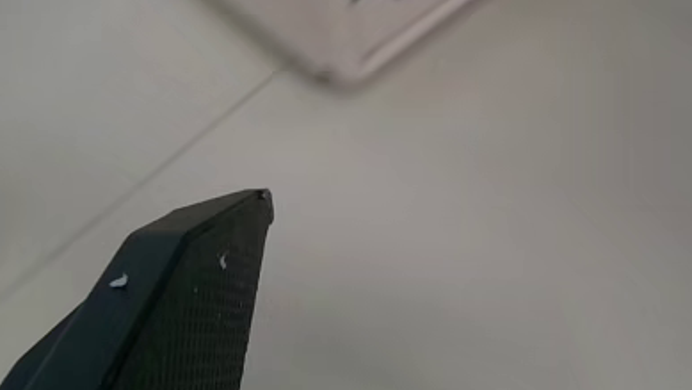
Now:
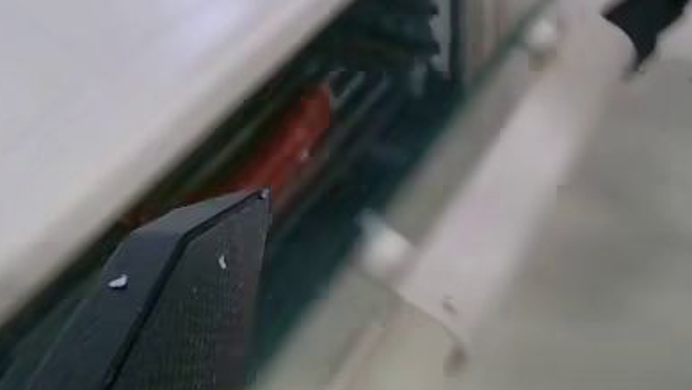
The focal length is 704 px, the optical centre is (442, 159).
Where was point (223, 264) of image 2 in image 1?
on the gripper
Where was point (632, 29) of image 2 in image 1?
out of view
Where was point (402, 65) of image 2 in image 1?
out of view
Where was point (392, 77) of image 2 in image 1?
out of view
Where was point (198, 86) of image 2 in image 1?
out of view
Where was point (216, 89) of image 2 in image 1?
out of view
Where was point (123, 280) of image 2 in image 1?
on the gripper
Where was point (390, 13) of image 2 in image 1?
out of view
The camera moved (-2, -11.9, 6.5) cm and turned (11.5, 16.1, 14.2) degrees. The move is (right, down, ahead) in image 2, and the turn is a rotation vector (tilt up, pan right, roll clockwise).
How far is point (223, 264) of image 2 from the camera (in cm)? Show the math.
In image 1: it moves with the camera, so can't triangulate
Depth by eye ≈ 8.6 cm
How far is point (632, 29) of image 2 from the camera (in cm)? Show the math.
In image 1: out of view, so can't triangulate
Depth by eye ≈ 23.4 cm
